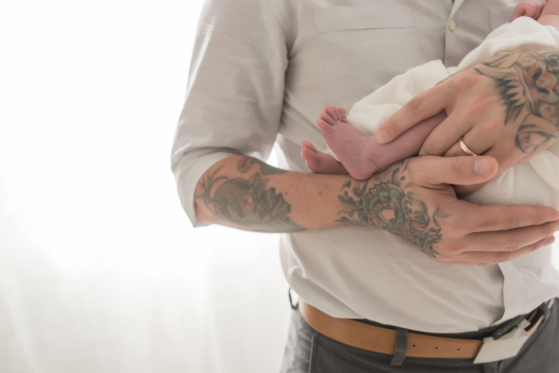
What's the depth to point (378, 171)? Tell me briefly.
Approximately 49.3 cm.
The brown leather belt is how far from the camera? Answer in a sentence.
Its depth is about 58.1 cm.
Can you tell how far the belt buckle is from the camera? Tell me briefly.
Roughly 58.6 cm.
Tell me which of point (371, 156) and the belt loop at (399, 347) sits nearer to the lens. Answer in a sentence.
Point (371, 156) is nearer the lens.
